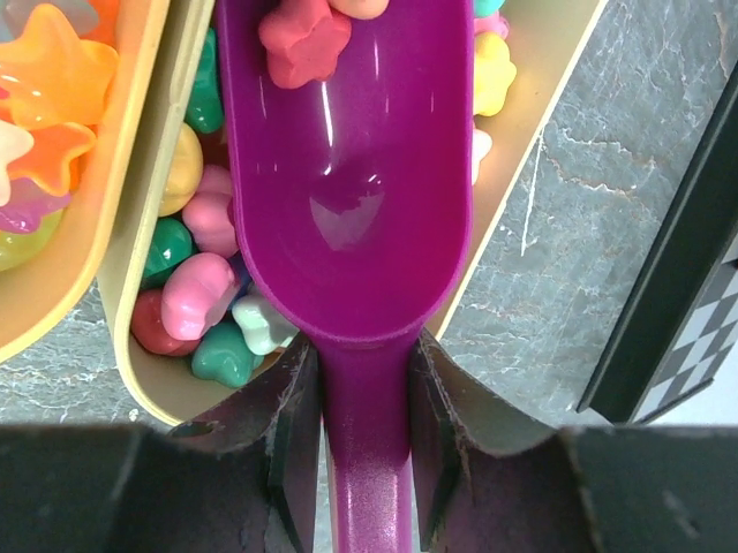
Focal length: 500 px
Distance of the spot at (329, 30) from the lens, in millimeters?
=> 118
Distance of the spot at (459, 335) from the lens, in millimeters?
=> 255
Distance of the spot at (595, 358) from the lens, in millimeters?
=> 371
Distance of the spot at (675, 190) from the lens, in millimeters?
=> 307
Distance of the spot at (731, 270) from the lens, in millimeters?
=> 328
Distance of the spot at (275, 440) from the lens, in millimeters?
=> 69
